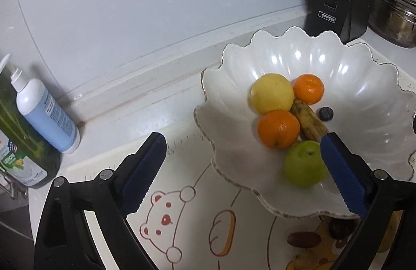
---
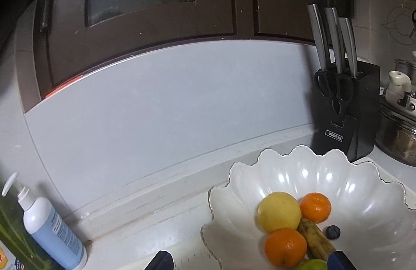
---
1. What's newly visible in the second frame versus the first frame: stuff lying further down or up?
up
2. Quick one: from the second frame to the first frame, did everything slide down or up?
up
